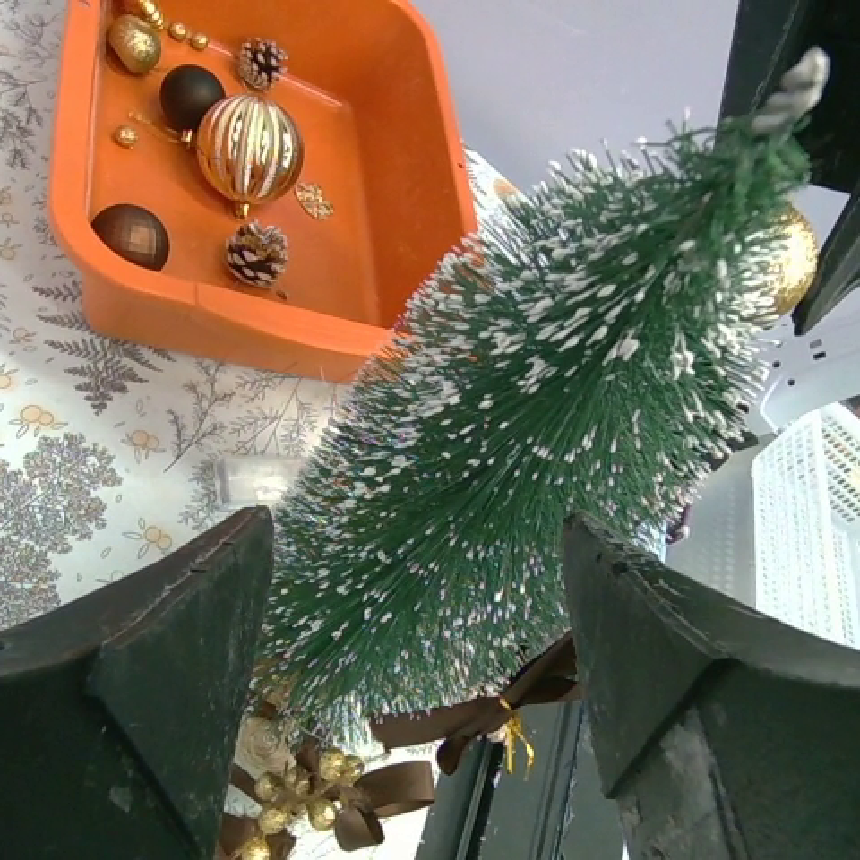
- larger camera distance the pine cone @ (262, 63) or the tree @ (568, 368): The pine cone.
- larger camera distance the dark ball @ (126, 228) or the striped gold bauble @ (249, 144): The striped gold bauble.
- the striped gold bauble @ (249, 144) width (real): 0.073 m.
